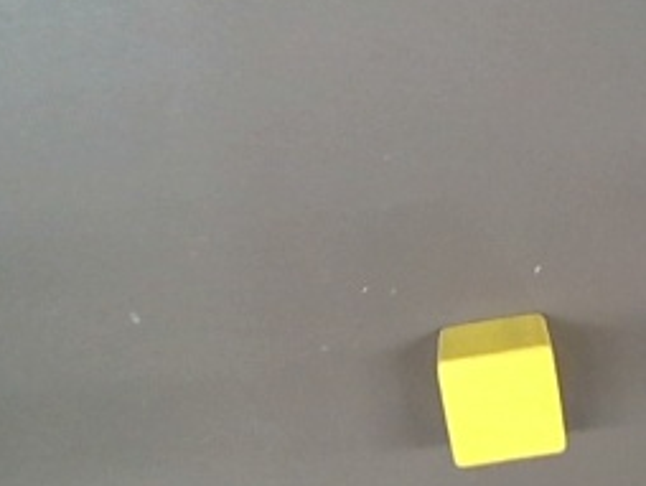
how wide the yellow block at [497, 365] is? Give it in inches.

1.8 inches

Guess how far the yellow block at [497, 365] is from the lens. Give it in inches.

16.2 inches

